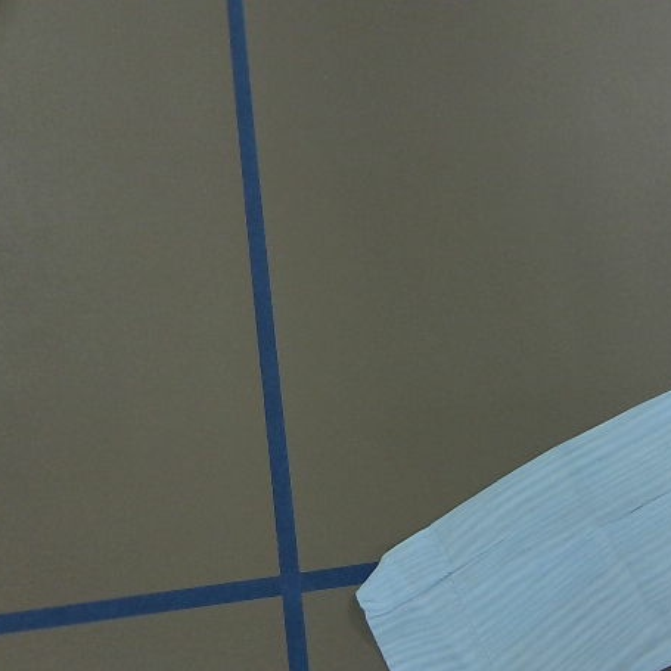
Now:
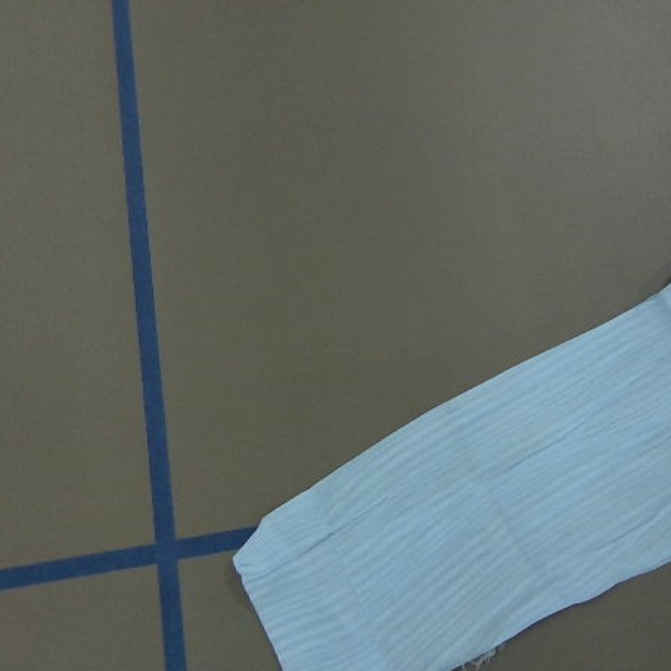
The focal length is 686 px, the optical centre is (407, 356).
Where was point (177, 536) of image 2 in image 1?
[301, 569]
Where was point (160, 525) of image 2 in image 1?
[284, 558]
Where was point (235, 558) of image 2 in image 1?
[357, 593]
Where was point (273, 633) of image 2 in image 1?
[396, 669]
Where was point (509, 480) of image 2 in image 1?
[630, 523]
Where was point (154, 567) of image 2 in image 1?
[279, 599]
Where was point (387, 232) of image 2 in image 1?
[503, 270]
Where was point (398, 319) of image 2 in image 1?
[516, 357]
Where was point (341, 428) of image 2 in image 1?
[460, 466]
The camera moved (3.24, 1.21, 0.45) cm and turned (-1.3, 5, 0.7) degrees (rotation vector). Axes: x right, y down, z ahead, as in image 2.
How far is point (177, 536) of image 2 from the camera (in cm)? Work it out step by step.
In image 1: (301, 569)
Lens distortion: small
With the camera's turn undone = (301, 569) rotated by (1.3, -5, -0.7) degrees = (242, 557)
Disparity in x = 242 - 177 = 65 px
Pixels from centre = 242 - 407 = -165 px
Depth = (focal length * move right - pixels from centre * move ahead) / disparity = (686 * 3.24 - (-165) * 0.45) / 65 = (2222.64 - (-74.25)) / 65 = 2296.89 / 65 = 35.3 cm
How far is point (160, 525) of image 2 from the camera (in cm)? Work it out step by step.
In image 1: (284, 558)
Lens distortion: small
With the camera's turn undone = (284, 558) rotated by (1.3, -5, -0.7) degrees = (225, 547)
Disparity in x = 225 - 160 = 65 px
Pixels from centre = 225 - 407 = -182 px
Depth = (focal length * move right - pixels from centre * move ahead) / disparity = (686 * 3.24 - (-182) * 0.45) / 65 = (2222.64 - (-81.9)) / 65 = 2304.54 / 65 = 35.5 cm
